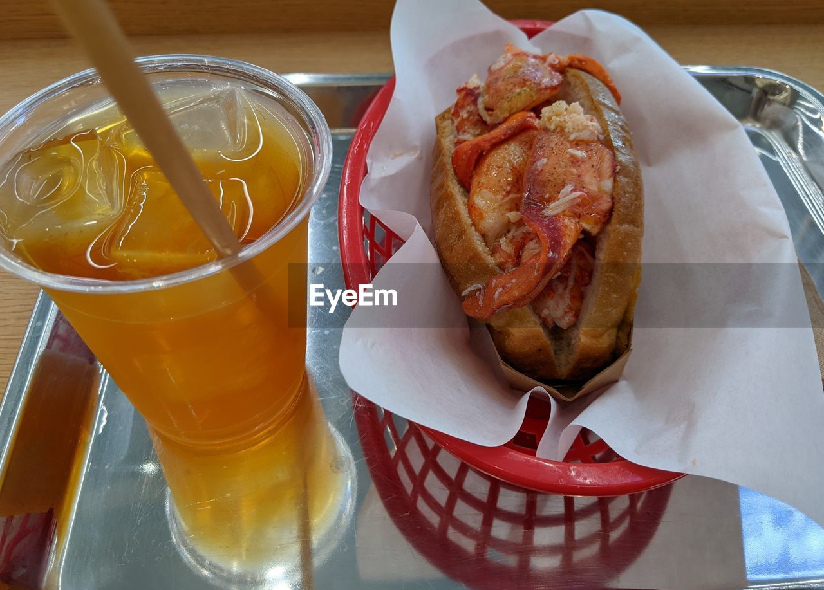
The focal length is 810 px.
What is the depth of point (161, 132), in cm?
19.9
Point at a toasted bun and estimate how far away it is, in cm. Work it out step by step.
Position in the image: (609, 255)
Edges: (564, 378), (567, 72)
Apparent size = √((567 − 564)² + (378 − 72)²) = 306 px
Physical size ≈ 12.7 cm
Distance from the camera = focal length × physical size / apparent size = 810 × 12.7 / 306 = 33.6 cm
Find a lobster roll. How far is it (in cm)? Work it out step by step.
Position in the image: (542, 211)
Edges: (520, 50), (562, 379)
Apparent size = √((562 − 520)² + (379 − 50)²) = 332 px
Physical size ≈ 13.8 cm
Distance from the camera = focal length × physical size / apparent size = 810 × 13.8 / 332 = 33.7 cm
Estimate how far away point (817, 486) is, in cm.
27.5
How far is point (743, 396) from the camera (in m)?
0.291
